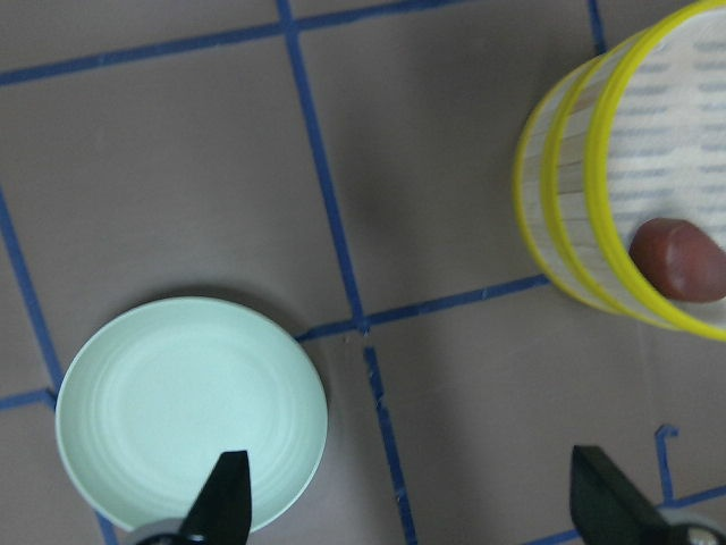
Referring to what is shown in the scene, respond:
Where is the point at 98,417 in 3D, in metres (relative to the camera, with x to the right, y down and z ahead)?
(-0.211, 0.112, 0.413)

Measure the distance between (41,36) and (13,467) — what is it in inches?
13.09

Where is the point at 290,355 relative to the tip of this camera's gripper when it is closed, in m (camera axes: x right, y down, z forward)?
(-0.072, 0.007, 0.254)

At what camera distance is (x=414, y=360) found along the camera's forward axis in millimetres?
445

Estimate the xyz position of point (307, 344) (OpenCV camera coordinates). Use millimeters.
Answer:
(-48, 57, 433)

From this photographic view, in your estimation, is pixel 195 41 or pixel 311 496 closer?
pixel 195 41

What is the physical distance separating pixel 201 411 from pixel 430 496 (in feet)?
0.690

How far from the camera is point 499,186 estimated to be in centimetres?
43.7

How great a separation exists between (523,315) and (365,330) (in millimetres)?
137

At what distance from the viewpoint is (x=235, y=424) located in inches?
16.94

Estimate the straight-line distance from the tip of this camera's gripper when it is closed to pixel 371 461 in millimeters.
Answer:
308

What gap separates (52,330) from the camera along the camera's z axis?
40.9 cm

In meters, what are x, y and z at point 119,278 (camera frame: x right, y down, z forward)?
(-0.192, 0.003, 0.410)

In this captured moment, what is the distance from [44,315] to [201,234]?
13.5 cm

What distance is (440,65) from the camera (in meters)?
0.420

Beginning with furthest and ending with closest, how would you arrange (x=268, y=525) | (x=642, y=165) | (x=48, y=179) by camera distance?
(x=268, y=525) > (x=48, y=179) > (x=642, y=165)

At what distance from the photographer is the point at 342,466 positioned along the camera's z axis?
17.66 inches

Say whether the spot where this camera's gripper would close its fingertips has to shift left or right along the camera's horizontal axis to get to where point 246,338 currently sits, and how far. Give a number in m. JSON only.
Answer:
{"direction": "left", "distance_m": 0.107}

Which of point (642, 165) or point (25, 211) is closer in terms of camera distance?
point (642, 165)

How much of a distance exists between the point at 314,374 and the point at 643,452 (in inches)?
12.32

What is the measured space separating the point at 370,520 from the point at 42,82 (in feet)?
1.433

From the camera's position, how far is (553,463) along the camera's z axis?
0.470 meters

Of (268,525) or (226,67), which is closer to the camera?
(226,67)

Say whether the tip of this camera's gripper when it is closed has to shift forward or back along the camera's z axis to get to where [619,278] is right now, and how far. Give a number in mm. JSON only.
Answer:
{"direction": "forward", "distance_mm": 179}

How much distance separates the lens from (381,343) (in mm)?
440

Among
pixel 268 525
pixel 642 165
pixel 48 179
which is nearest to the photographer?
pixel 642 165

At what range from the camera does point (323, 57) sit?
409mm
